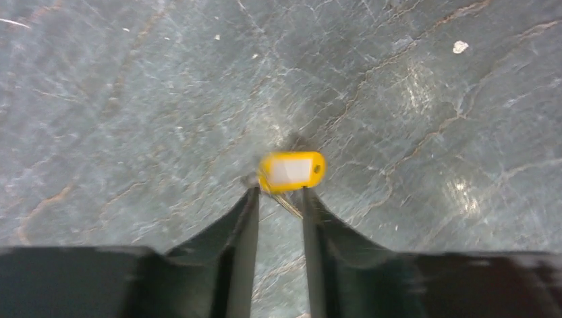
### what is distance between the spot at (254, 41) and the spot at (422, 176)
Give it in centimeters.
12.9 cm

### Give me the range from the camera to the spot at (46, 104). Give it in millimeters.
216 mm

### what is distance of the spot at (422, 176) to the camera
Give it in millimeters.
173 mm

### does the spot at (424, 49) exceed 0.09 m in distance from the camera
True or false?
true

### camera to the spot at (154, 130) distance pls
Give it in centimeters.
20.2 cm

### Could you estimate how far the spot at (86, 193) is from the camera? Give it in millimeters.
229 mm

